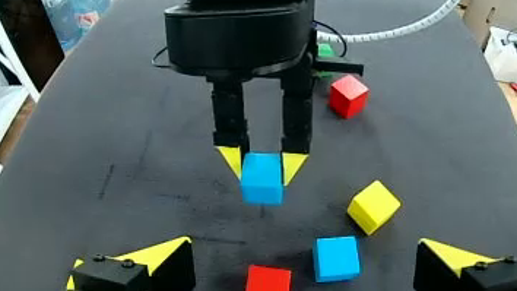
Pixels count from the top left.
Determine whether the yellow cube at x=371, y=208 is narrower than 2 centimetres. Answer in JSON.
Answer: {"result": false}
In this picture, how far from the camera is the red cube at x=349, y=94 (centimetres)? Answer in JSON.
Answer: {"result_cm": 32.1}
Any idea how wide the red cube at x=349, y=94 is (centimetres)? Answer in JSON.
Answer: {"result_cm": 4.4}
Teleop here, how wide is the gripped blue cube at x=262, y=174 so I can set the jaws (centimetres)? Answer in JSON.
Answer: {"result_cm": 3.2}
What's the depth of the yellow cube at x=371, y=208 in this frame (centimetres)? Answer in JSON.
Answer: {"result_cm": 24.3}
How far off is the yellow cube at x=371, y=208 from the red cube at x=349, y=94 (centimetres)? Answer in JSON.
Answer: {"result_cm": 12.9}
